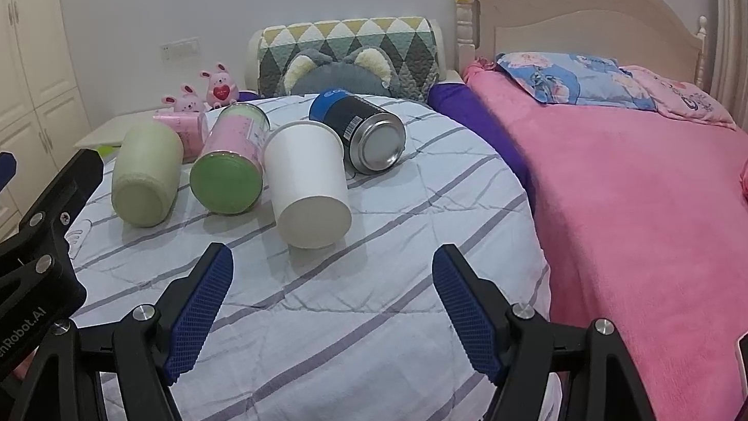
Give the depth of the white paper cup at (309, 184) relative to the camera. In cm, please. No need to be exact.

Maybe 21 centimetres.

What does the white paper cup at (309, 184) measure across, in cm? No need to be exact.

Just about 5 centimetres.

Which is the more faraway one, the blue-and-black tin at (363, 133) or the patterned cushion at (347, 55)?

Looks like the patterned cushion.

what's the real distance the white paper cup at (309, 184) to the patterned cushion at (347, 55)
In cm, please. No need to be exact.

Estimated: 89 centimetres.

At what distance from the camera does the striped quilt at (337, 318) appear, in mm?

171 millimetres or so.

